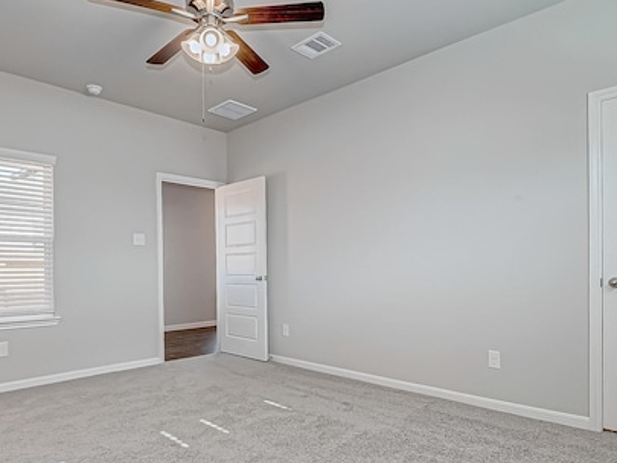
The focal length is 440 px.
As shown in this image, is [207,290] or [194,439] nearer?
[194,439]

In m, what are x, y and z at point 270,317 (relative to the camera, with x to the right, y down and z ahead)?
(-0.43, 0.98, 5.06)

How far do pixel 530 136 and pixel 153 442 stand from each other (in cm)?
321

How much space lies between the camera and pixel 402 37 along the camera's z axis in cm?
339

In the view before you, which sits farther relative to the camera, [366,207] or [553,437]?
[366,207]

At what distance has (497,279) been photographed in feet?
10.7

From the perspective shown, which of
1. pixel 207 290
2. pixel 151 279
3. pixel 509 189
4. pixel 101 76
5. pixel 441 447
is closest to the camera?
pixel 441 447

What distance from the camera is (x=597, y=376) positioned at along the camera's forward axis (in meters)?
2.80

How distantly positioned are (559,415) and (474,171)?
5.85ft

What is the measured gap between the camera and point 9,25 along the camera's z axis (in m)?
3.14

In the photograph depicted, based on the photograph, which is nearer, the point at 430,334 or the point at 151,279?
the point at 430,334

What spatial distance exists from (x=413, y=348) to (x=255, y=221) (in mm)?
2287

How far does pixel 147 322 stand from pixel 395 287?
8.98 ft

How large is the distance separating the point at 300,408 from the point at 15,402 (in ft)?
7.43

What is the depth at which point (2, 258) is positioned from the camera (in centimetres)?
395

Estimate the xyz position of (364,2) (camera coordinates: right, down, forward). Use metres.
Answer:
(0.37, -1.52, 2.93)

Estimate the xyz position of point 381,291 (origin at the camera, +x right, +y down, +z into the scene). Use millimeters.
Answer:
(658, 540, 3983)

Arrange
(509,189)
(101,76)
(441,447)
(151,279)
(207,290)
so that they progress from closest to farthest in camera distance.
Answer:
(441,447)
(509,189)
(101,76)
(151,279)
(207,290)

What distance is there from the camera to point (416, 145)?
12.3ft

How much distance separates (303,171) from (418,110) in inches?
57.1

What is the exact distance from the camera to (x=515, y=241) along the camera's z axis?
3.17 m

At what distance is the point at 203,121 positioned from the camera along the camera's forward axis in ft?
17.3

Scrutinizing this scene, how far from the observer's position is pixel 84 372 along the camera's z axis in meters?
4.33
